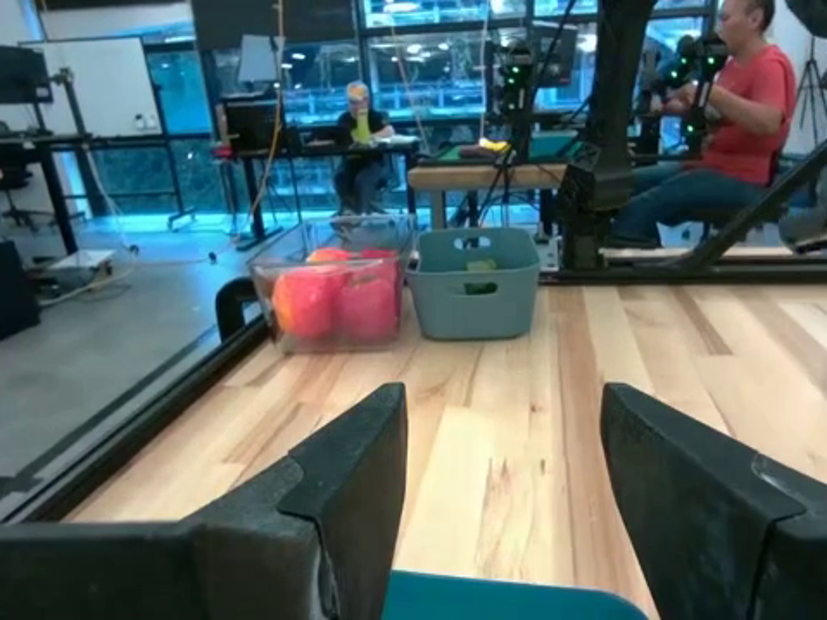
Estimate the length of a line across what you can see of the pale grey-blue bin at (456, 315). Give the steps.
Actual size: about 13.1 cm
Opposite edges: (410, 284), (537, 284)
Size in pixels = 537 - 410 = 127 px
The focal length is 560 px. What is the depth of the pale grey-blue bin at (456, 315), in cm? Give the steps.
Depth = focal length * actual size / size in pixels = 560 * 13.1 / 127 = 57.8 cm
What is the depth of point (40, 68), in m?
3.39
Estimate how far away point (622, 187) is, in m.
0.70
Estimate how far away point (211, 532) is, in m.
0.04
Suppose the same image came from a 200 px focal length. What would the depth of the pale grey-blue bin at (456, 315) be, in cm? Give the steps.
Depth = focal length * actual size / size in pixels = 200 * 13.1 / 127 = 20.6 cm
